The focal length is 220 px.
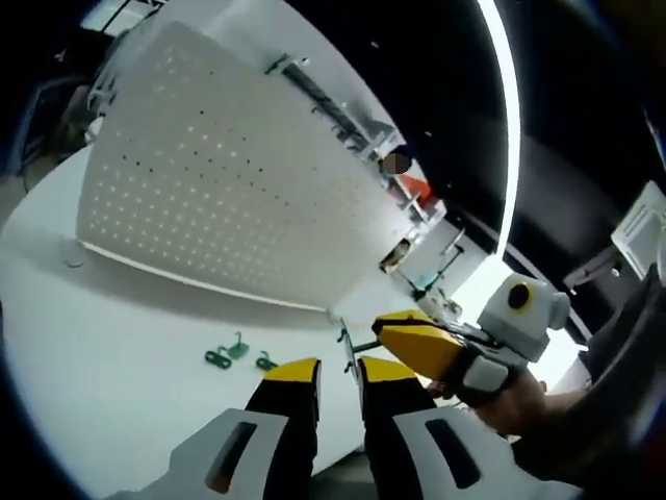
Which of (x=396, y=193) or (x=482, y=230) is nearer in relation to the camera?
(x=396, y=193)

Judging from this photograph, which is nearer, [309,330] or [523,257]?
[309,330]

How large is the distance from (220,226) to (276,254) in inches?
5.31

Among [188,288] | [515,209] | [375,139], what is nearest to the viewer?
[188,288]

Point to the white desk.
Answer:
[104, 353]

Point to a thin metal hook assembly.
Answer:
(349, 338)

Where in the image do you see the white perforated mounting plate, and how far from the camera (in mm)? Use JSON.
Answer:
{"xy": [230, 177], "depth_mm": 291}

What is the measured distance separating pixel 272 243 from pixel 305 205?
96 millimetres

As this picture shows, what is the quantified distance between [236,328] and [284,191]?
26.5cm

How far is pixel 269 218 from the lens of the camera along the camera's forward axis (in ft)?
1.226

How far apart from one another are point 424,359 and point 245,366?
318mm

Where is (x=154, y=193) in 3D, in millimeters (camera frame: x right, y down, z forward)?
(-267, -90, 233)

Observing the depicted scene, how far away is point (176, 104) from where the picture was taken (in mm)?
178

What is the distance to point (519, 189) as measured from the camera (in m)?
2.269

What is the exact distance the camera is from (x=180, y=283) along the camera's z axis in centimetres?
34.0

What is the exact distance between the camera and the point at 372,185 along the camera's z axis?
445 mm

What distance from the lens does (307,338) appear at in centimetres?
50.5

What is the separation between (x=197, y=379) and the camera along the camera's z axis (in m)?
0.229

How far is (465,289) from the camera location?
187.40 inches

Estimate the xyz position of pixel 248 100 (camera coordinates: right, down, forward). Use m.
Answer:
(-0.120, -0.209, 0.229)
